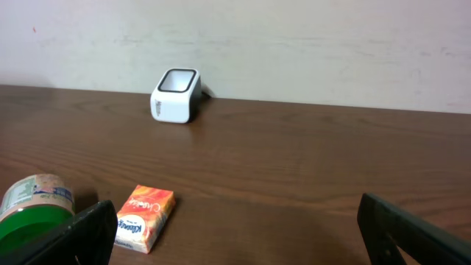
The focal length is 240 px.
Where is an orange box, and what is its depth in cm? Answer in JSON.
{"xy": [143, 213], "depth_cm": 27.1}
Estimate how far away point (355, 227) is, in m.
0.284
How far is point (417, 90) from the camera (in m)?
0.526
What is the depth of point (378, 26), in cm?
48.5
